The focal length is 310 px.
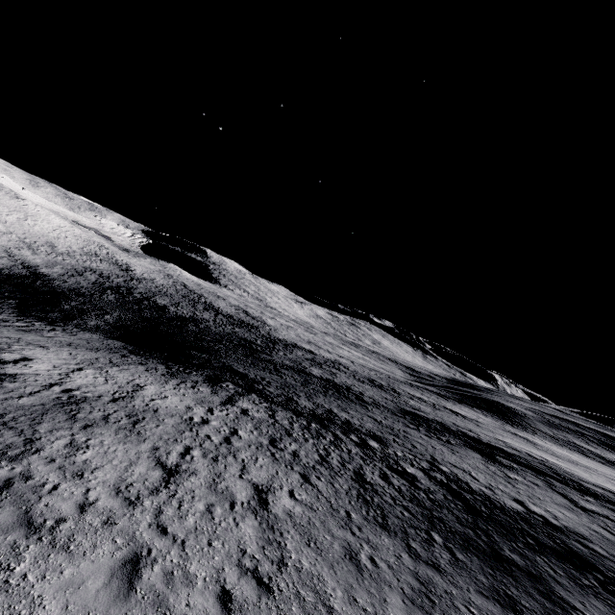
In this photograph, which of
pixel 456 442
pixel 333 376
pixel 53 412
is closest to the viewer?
pixel 53 412

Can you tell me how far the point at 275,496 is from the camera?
35.8 feet

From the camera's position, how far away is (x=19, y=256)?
65.3 m

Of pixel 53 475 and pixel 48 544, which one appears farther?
pixel 53 475

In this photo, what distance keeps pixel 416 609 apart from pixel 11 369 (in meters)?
20.0

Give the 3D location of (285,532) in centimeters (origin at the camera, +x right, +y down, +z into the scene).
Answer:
(-64, 666, 909)

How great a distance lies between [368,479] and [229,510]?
320 inches

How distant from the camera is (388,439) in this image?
23.0m

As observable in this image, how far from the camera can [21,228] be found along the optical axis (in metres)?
77.1

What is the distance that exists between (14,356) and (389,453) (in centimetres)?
2369

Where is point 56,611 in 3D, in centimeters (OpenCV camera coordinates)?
(-412, 498, 504)

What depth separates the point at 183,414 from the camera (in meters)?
16.0

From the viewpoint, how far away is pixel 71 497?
770 cm

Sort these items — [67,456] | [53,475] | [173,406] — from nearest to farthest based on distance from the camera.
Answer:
1. [53,475]
2. [67,456]
3. [173,406]

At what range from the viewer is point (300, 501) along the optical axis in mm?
11109

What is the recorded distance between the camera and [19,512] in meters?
6.73

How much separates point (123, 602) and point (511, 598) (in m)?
10.7

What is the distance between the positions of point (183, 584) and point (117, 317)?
54039 millimetres

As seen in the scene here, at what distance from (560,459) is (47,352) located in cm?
5054

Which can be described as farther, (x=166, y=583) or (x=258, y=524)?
(x=258, y=524)

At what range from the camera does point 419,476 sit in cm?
1711

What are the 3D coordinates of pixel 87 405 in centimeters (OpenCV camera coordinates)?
(-971, 435, 1359)

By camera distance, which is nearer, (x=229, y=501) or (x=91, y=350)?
(x=229, y=501)
